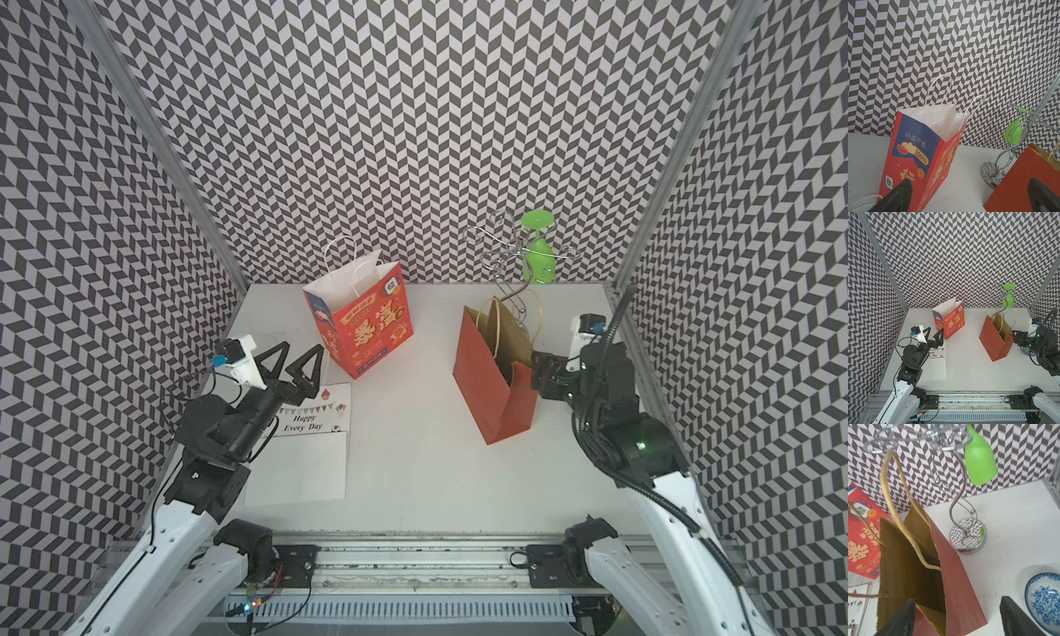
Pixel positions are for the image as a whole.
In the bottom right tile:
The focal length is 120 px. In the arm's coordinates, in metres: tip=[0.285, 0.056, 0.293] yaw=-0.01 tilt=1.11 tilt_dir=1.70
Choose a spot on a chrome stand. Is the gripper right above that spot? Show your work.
Chrome stand: at (967, 535)
Spot straight below the gripper: (978, 619)
Offset right in the picture ~ -0.011 m
Offset up in the picture ~ 0.243 m
Picture right, in the arm's axes = (cos(yaw), sin(yaw)) = (cos(-0.01), sin(-0.01)) = (1.000, -0.010)
Picture up, in the arm's axes = (-sin(yaw), cos(yaw)) = (0.010, 1.000)
Move = offset right * picture right + offset up * picture up = -0.011 * (1.000, -0.010) + 0.243 * (0.010, 1.000) = (-0.009, 0.243) m
Goal = tip + move = (0.285, 0.056) + (-0.009, 0.243) = (0.276, 0.299) m
Distance to move = sqrt((-0.009)**2 + 0.243**2) = 0.243 m
Lined up (within 0.02 m)? 0.243 >= 0.02, so no
